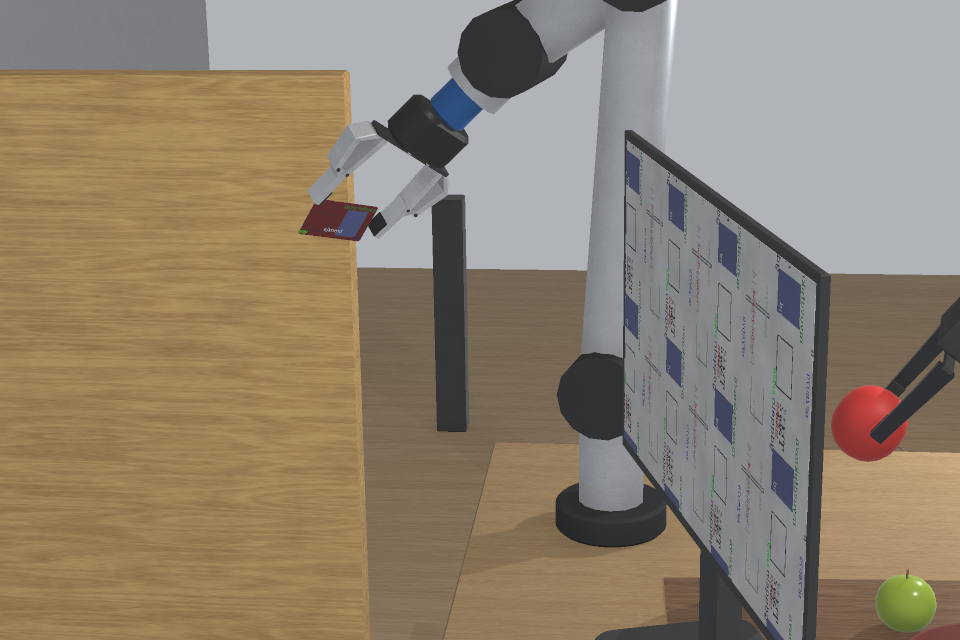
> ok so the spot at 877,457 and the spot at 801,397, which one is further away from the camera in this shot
the spot at 877,457
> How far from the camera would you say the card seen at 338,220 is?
approximately 7.2 feet
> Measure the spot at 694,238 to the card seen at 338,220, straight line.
approximately 2.0 feet
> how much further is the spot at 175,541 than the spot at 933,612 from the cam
approximately 2.9 feet
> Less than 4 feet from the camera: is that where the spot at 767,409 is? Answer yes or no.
no
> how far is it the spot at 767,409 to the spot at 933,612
approximately 1.5 feet
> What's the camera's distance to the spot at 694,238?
approximately 5.7 feet
